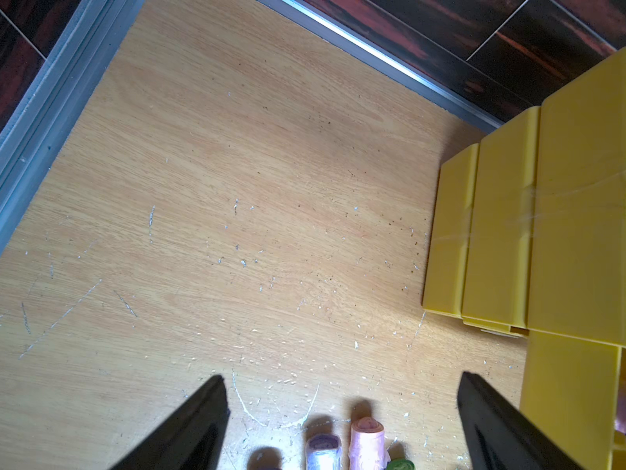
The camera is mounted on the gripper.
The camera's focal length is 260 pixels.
Question: Which side of the fingers is the pink roll @ (367, 454) on, and how far over? Tell me briefly.
Answer: From here, 0.030 meters right.

Question: how far ahead along the gripper direction is the pink roll @ (367, 454)
Tell me briefly.
Answer: I'd say 0.093 meters.

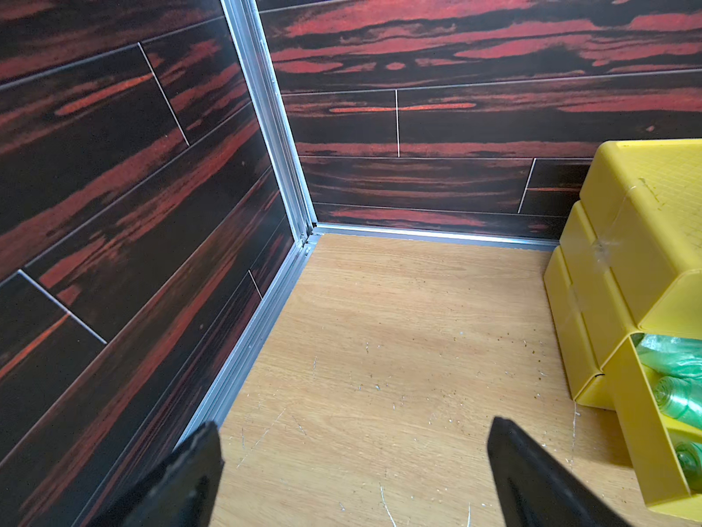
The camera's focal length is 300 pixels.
Question: Which side of the fingers is the green roll @ (689, 401) on, and how far over? Tell me briefly.
Answer: From here, 0.297 meters right.

Question: how far ahead along the gripper direction is the green roll @ (689, 401)
Tell me briefly.
Answer: I'd say 0.118 meters.

